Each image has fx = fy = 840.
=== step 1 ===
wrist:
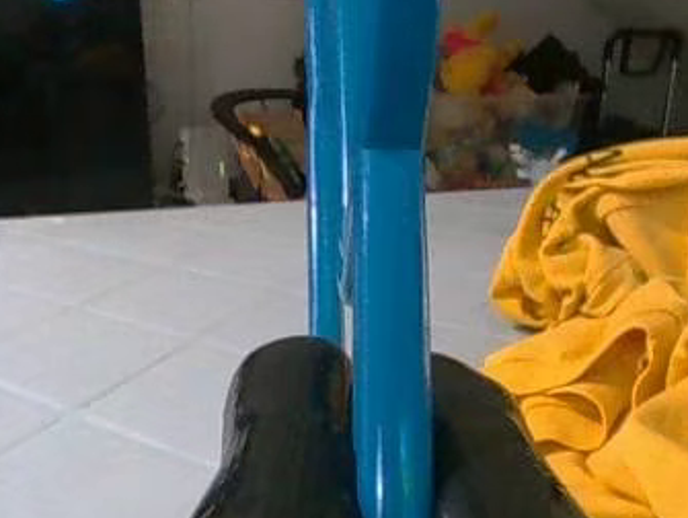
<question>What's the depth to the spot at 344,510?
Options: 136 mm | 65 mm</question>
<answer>65 mm</answer>
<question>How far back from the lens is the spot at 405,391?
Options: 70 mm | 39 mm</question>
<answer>70 mm</answer>
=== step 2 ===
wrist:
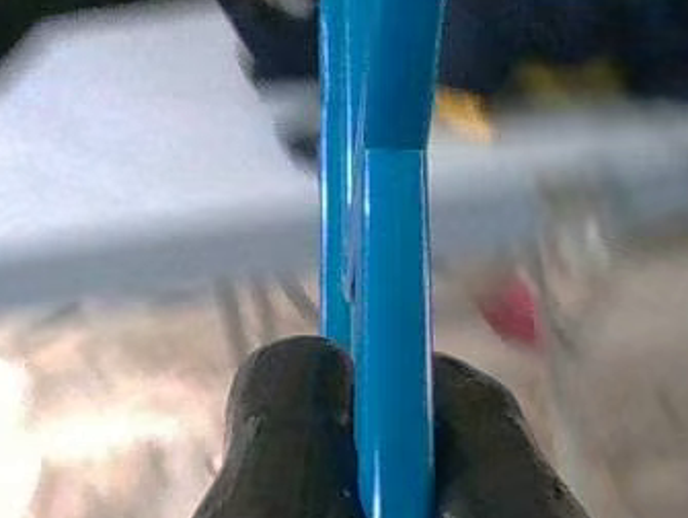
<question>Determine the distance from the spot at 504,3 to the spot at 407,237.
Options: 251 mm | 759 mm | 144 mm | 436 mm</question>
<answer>436 mm</answer>
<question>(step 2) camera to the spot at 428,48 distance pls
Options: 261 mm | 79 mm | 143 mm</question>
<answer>79 mm</answer>
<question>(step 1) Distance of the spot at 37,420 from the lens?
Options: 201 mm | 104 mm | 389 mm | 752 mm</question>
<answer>389 mm</answer>
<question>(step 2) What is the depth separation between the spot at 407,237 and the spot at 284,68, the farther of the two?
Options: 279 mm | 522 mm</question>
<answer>522 mm</answer>
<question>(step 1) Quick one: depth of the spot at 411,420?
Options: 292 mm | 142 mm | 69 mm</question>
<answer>69 mm</answer>
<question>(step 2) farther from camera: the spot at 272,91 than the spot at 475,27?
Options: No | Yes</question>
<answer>Yes</answer>
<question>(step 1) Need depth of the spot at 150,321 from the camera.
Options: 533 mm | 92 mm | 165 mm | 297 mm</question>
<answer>533 mm</answer>
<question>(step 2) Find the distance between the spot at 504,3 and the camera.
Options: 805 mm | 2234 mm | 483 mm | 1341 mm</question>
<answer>483 mm</answer>
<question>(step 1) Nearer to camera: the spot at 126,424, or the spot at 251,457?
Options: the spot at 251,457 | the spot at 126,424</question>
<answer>the spot at 251,457</answer>
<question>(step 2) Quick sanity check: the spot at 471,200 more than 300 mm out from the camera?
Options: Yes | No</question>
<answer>Yes</answer>
